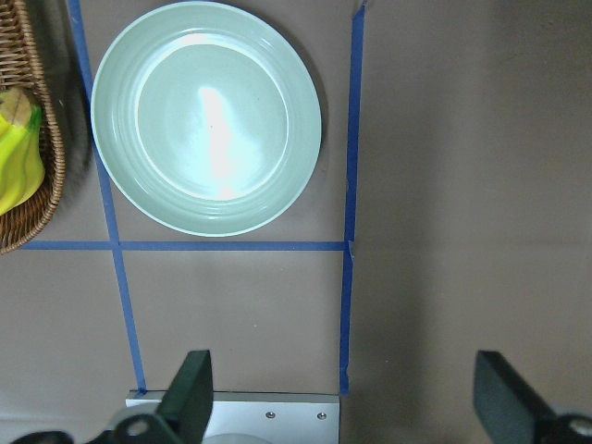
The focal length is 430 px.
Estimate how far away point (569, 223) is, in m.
0.420
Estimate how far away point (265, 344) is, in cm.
48.1
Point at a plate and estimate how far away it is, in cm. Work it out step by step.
Pixel: (206, 111)
Edges: (92, 99), (320, 137)
Apparent span = √((320 - 92)² + (137 - 99)²) = 231 px
Real span ≈ 19.4 cm
Distance = focal length × real span / apparent span = 430 × 19.4 / 231 = 36.1 cm
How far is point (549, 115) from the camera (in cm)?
38.2
